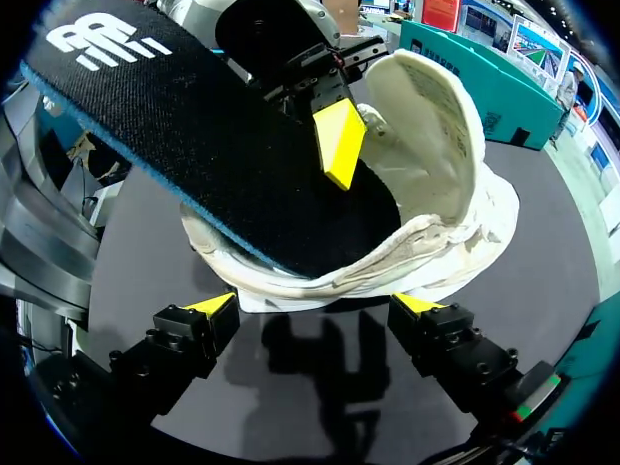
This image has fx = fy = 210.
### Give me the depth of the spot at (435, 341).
0.064 m

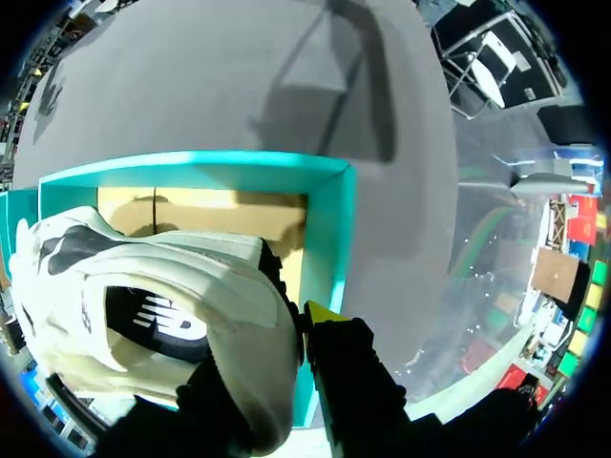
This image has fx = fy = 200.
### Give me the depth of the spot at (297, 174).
0.135 m

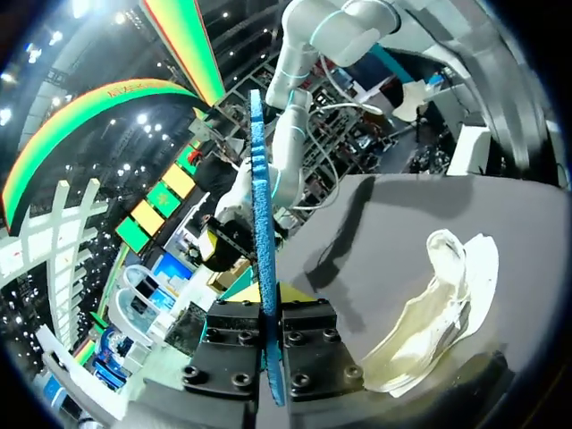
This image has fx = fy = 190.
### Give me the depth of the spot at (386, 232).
0.459 m

